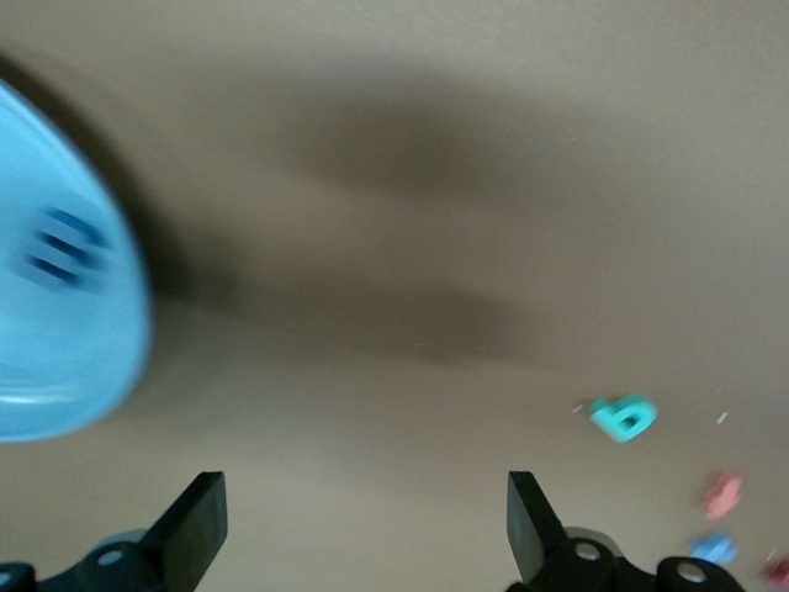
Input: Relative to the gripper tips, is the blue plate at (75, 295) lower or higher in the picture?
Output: higher
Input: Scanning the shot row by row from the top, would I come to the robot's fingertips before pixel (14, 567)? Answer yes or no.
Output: yes
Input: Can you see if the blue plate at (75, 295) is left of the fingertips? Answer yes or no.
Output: yes
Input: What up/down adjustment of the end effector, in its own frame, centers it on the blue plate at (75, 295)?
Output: 6.0 cm up
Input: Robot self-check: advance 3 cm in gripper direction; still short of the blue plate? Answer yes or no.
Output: yes
